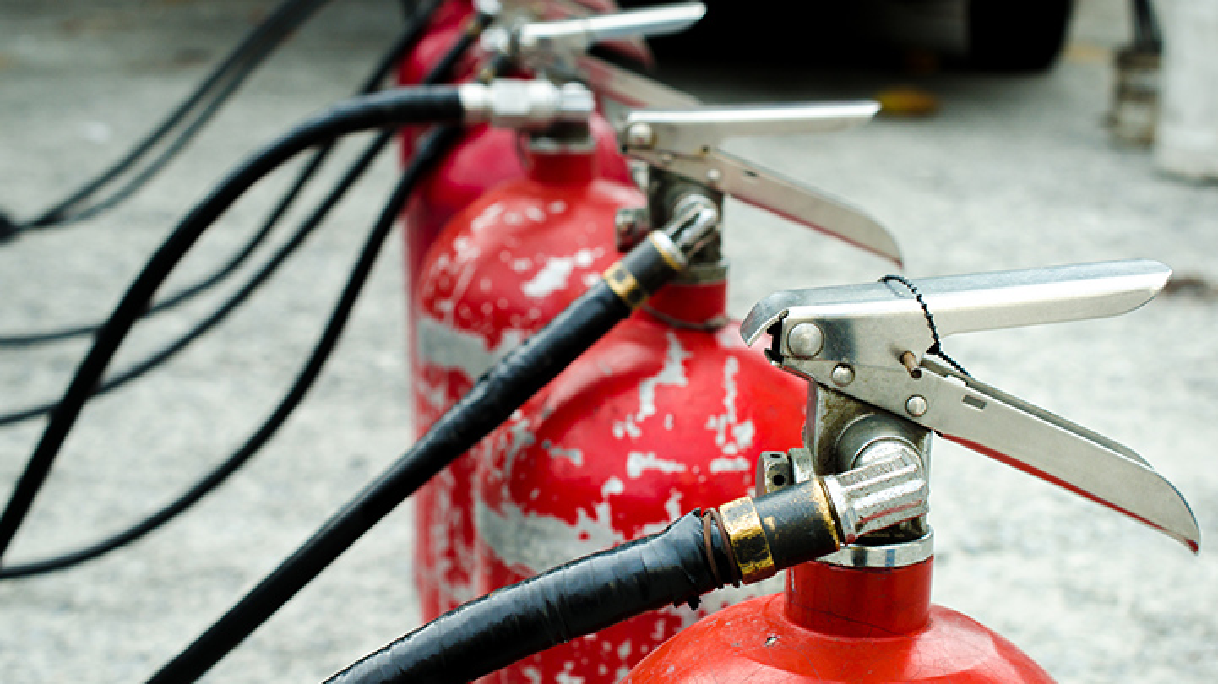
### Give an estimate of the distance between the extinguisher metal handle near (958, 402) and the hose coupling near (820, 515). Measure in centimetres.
5.4 centimeters

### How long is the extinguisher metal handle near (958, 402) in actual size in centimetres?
12.8 centimeters

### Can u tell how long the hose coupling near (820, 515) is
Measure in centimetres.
5.4 centimeters

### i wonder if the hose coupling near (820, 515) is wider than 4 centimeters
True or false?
false

